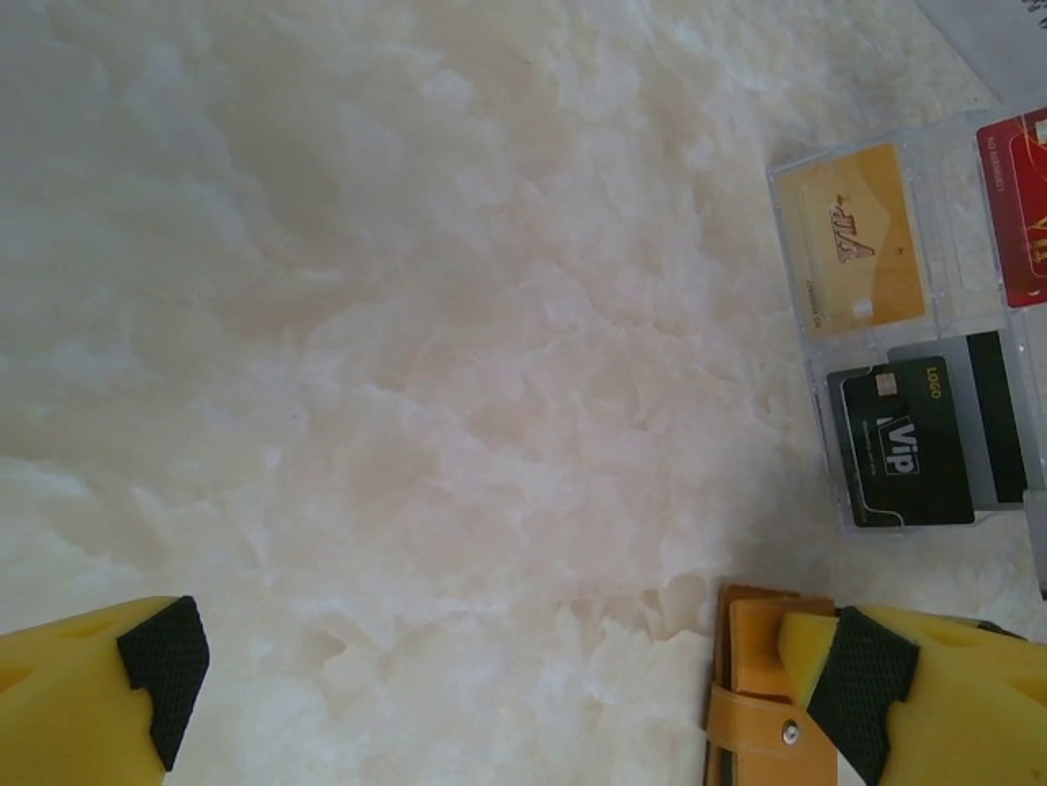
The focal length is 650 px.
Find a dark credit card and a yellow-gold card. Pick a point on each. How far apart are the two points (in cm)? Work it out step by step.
Dark credit card: pixel (892, 408), depth ≈ 32.6 cm
Yellow-gold card: pixel (844, 213), depth ≈ 31.9 cm
Offset in the image plane ≈ 10.1 cm
Depth offset = 32.6 - 31.9 = 0.7 cm
Distance = √(offset in the image plane² + depth offset²) = √(10.1² + 0.7²) = 10.1 cm
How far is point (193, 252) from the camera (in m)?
0.173
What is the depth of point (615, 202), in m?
0.266
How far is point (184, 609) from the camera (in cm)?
9.0
